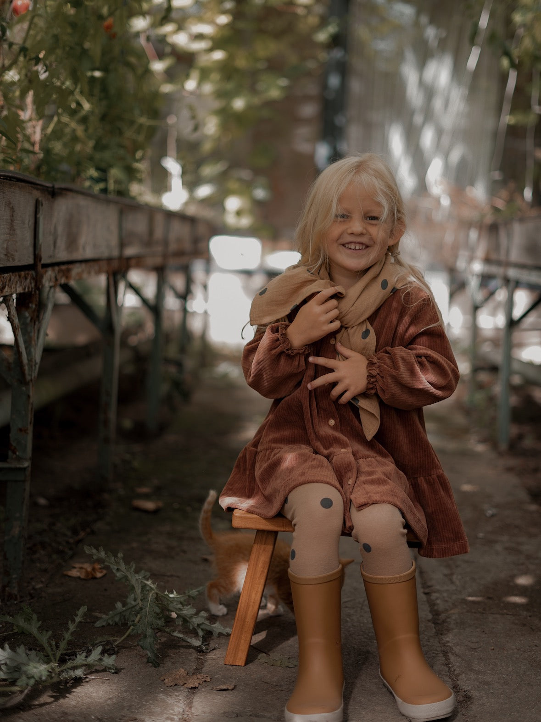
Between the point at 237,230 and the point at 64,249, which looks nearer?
the point at 64,249

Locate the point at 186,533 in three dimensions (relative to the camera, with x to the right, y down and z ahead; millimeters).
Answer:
(-365, 747, 3305)

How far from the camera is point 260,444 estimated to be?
2.26 metres

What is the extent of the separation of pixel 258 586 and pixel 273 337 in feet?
2.33

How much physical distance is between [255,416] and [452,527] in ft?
11.7

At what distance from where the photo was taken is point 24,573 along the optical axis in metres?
2.64

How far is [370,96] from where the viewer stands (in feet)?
33.5

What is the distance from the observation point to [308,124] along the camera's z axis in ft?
36.5

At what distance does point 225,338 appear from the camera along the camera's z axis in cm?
942

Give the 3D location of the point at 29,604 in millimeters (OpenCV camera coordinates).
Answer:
(-782, 790, 2480)

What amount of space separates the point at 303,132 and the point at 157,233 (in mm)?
7437

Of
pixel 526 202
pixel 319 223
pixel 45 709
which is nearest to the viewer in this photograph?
pixel 45 709

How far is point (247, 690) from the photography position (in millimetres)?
2029

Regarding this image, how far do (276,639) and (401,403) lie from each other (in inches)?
33.3

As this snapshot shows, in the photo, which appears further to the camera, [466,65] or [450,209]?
[466,65]

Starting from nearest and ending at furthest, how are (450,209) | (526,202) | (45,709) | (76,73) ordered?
(45,709), (76,73), (526,202), (450,209)

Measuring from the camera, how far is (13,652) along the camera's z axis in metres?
1.94

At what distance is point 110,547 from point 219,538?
2.46 feet

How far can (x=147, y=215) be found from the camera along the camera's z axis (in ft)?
12.7

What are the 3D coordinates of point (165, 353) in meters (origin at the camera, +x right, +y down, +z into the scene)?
(-1.00, -0.07, 7.29)

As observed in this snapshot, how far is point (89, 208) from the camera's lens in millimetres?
2812

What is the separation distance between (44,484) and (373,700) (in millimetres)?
2347

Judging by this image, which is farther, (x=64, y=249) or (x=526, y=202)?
(x=526, y=202)
